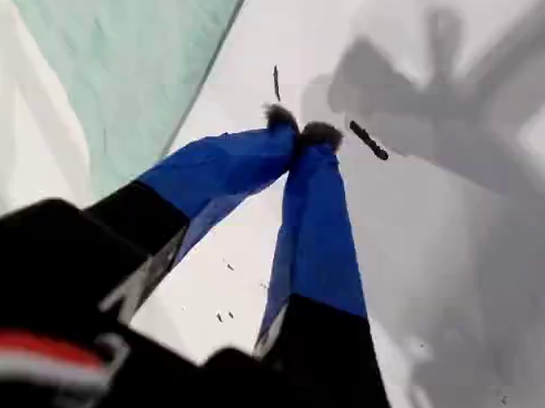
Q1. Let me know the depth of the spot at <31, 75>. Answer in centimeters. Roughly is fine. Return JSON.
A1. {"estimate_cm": 36}

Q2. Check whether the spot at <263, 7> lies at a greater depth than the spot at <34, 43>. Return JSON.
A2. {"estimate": false}

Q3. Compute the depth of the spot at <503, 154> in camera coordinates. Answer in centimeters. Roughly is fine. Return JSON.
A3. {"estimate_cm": 15}

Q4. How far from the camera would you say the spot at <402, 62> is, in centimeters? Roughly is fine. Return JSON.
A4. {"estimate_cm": 16}

